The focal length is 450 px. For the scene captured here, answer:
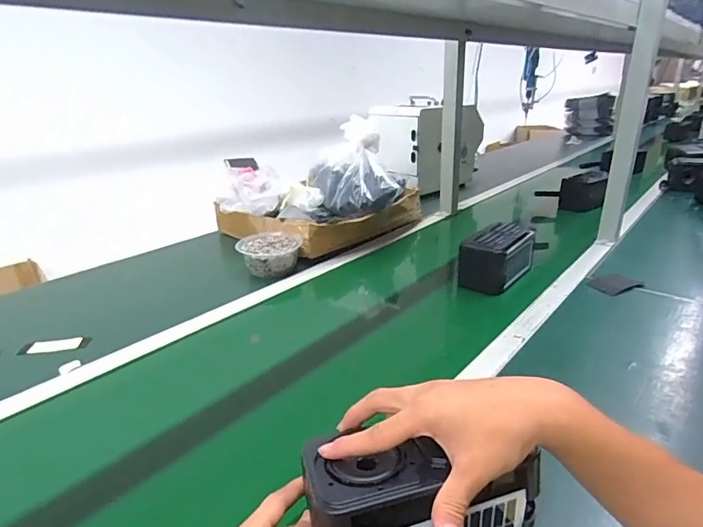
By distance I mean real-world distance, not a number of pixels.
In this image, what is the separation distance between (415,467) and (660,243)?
995 millimetres

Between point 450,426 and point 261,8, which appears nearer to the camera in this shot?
point 450,426

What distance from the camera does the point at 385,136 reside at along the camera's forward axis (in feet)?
4.599

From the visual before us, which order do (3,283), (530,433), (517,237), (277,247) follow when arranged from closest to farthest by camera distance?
(530,433) < (517,237) < (277,247) < (3,283)

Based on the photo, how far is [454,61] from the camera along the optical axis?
1113mm

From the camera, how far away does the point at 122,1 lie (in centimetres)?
55.0

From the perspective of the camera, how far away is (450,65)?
3.660 feet

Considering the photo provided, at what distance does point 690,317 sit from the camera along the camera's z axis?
687mm

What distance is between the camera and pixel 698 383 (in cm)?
54.4

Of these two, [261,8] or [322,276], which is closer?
[261,8]

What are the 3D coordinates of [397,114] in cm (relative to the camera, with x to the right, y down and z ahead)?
(14.6, -46.6, 143.5)

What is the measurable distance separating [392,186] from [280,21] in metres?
0.406

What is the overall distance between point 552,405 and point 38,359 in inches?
29.46

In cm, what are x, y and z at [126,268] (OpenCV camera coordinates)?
(-51.8, 1.3, 109.5)

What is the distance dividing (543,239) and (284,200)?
0.798 meters

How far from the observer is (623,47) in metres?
1.821

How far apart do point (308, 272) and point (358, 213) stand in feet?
0.711

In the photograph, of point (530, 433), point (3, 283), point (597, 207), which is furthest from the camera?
point (3, 283)

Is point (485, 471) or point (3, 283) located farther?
point (3, 283)

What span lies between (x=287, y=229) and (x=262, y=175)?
0.303 metres

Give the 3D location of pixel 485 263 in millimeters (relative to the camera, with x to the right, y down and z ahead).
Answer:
(249, 0, 824)

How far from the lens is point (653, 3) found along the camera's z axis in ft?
3.043

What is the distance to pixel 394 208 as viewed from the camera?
112.4 cm
